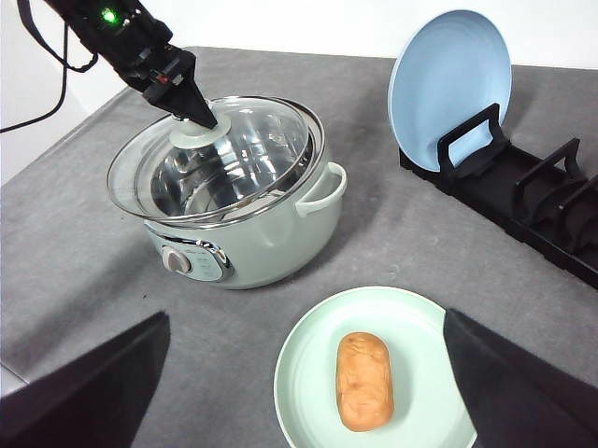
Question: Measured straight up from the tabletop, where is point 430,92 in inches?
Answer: 4.1

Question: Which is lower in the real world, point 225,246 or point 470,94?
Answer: point 470,94

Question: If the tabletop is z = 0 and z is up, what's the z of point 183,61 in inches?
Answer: 9.8

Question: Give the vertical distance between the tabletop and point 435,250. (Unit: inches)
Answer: 0.0

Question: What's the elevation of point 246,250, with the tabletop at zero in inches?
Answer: 3.7

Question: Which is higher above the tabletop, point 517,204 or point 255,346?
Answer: point 517,204

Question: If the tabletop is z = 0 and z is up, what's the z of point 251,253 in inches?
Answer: 3.5

